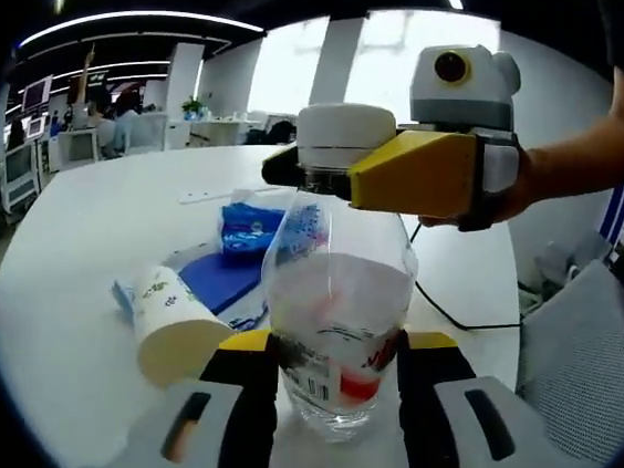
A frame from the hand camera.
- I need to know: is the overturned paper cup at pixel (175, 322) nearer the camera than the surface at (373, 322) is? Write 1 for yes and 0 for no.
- 0
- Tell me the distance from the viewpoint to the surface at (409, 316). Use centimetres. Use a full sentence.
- From the viewpoint of this photo, the surface at (409, 316) is 24.2 cm away.
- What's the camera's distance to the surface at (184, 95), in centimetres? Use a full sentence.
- Measured from the camera, the surface at (184, 95) is 417.4 cm away.
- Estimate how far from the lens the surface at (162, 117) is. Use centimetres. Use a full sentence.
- Along the camera's viewing axis, the surface at (162, 117) is 167.3 cm out.
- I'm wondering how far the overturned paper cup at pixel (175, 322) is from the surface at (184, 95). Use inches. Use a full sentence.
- The estimated distance from the overturned paper cup at pixel (175, 322) to the surface at (184, 95) is 235.7 in.
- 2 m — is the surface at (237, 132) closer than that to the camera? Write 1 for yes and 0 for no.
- 0
